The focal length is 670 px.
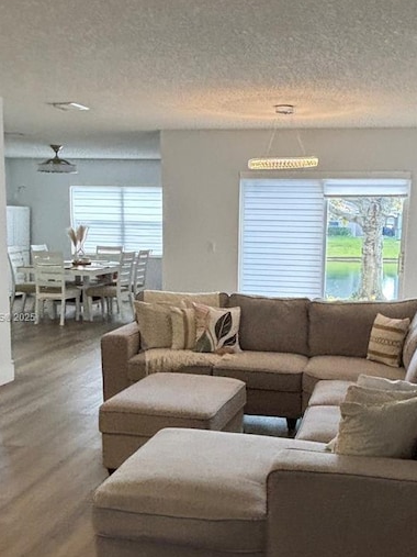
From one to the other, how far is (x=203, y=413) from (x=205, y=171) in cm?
392

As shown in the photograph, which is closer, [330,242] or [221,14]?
[221,14]

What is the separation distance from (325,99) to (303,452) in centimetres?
329

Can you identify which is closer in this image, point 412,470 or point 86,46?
point 412,470

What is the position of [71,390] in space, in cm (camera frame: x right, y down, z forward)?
(-113, 93, 558)

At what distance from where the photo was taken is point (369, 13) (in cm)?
297

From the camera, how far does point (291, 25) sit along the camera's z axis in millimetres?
3178

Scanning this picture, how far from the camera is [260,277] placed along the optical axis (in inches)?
278

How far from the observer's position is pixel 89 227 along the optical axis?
1148 centimetres

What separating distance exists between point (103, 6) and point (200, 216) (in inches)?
164

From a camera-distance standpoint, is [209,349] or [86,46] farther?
[209,349]

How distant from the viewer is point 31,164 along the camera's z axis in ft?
37.7

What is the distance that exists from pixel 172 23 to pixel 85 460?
8.04 ft

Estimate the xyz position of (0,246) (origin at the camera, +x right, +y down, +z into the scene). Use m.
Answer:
(-1.68, -0.25, 5.56)

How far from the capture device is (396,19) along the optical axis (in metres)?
3.05

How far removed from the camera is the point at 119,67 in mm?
4132

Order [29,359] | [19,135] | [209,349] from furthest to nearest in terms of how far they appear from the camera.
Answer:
[19,135] → [29,359] → [209,349]

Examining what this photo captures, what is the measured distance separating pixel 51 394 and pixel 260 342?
1.77 meters

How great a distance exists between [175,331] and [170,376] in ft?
1.99

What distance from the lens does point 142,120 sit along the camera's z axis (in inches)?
252

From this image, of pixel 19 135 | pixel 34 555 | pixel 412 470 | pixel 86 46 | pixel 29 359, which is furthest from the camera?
pixel 19 135

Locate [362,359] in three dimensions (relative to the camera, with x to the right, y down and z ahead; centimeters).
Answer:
(110, 58, 470)

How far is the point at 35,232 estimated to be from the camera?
1167cm
